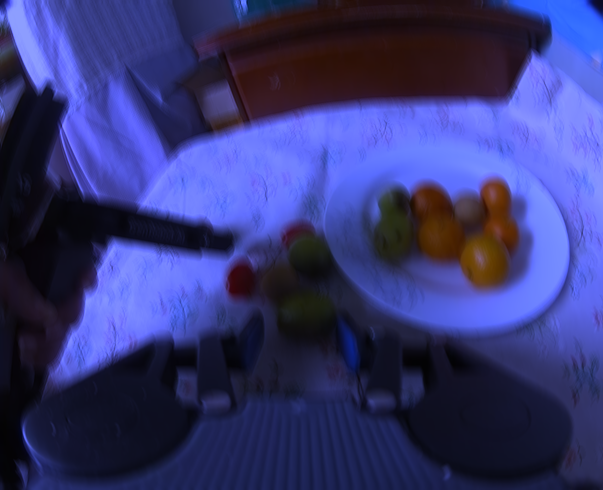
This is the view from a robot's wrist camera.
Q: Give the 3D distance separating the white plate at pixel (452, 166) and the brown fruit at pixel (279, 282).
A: 20.1 centimetres
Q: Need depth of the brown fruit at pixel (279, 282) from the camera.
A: 18.1 centimetres
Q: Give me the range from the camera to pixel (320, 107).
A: 36.5 centimetres
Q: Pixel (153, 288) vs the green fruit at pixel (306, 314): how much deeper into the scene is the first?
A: 9.5 centimetres
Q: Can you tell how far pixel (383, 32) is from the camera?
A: 25.7 centimetres
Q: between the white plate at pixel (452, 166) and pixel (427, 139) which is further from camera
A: pixel (427, 139)
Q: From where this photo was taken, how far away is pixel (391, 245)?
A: 17.4 centimetres
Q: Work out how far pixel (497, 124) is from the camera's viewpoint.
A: 26.3 centimetres
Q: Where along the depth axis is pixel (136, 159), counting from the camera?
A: 52.4 centimetres
